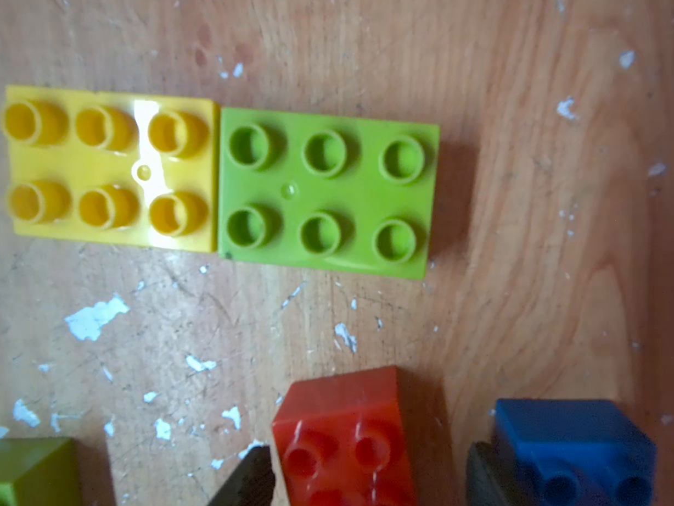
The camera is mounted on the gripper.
the red brick located at (349,482) from gripper fingertips (millimeters): 8
pre-approach TCP alignment for the blue brick located at (578,447) (millimeters; positive means left and down): [-48, -12]
horizontal and vertical end effector correction for the yellow brick located at (110,168) (millimeters; positive means left and down): [60, -67]
gap fingertips the lime brick located at (329,191) (millimeters): 66
